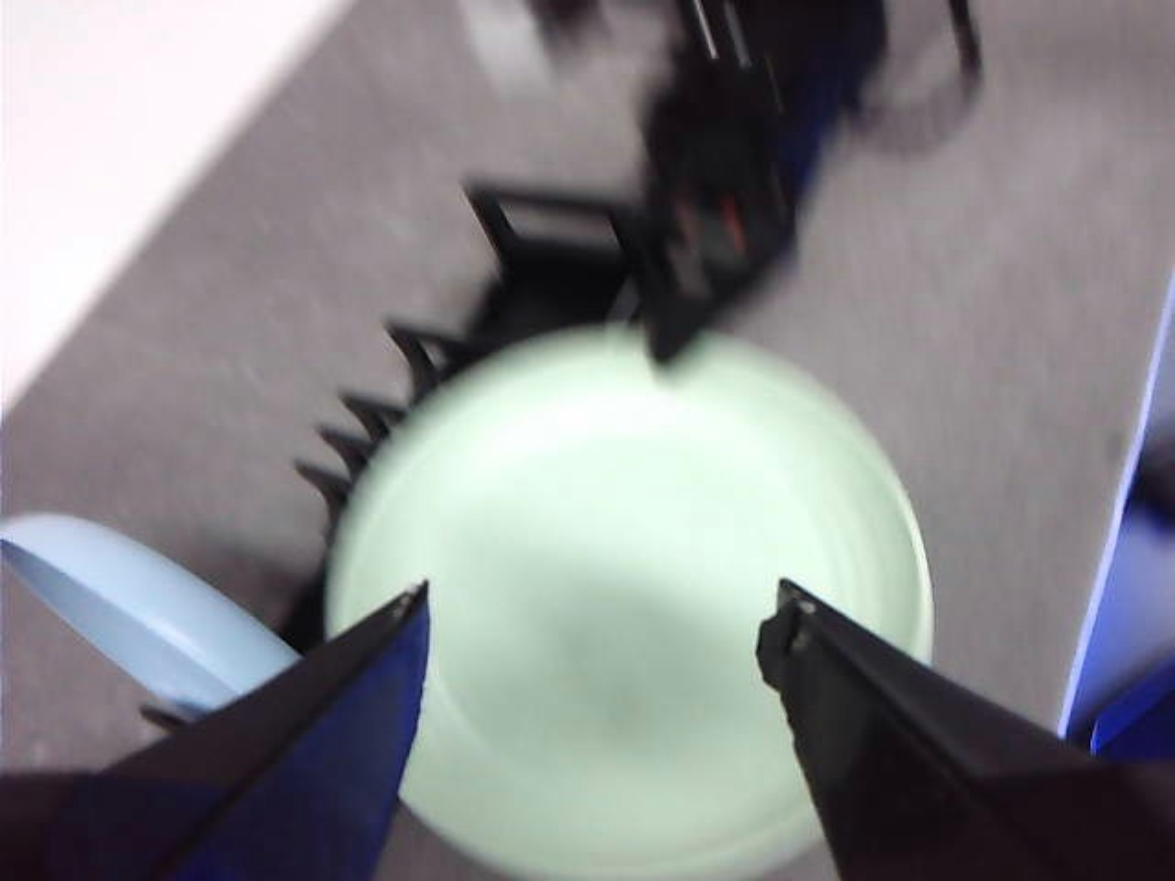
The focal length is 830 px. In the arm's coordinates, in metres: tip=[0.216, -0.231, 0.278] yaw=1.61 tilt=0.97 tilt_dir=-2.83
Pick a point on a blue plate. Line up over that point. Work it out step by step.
Blue plate: pixel (129, 615)
Spot straight below the gripper: (846, 827)
Error right in the picture ~ -0.204 m
Error up in the picture ~ 0.055 m
Picture right, in the arm's axes = (cos(yaw), sin(yaw)) = (cos(1.61), sin(1.61)) = (-0.039, 0.999)
Picture up, in the arm's axes = (-sin(yaw), cos(yaw)) = (-0.999, -0.039)
Move = error right * picture right + error up * picture up = -0.204 * (-0.039, 0.999) + 0.055 * (-0.999, -0.039) = (-0.047, -0.206) m
Goal = tip + move = (0.216, -0.231) + (-0.047, -0.206) = (0.169, -0.437) m
Length of the move = sqrt((-0.047)**2 + (-0.206)**2) = 0.211 m
Lined up to begin with (within 0.02 m)? 0.211 >= 0.02, so no
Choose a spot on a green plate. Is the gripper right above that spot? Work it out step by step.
Green plate: pixel (625, 595)
Spot straight below the gripper: (846, 827)
Error right in the picture ~ -0.058 m
Error up in the picture ~ 0.074 m
Picture right, in the arm's axes = (cos(yaw), sin(yaw)) = (cos(1.61), sin(1.61)) = (-0.039, 0.999)
Picture up, in the arm's axes = (-sin(yaw), cos(yaw)) = (-0.999, -0.039)
Move = error right * picture right + error up * picture up = -0.058 * (-0.039, 0.999) + 0.074 * (-0.999, -0.039) = (-0.072, -0.061) m
Goal = tip + move = (0.216, -0.231) + (-0.072, -0.061) = (0.144, -0.292) m
Length of the move = sqrt((-0.072)**2 + (-0.061)**2) = 0.094 m
Lined up (within 0.02 m)? 0.094 >= 0.02, so no
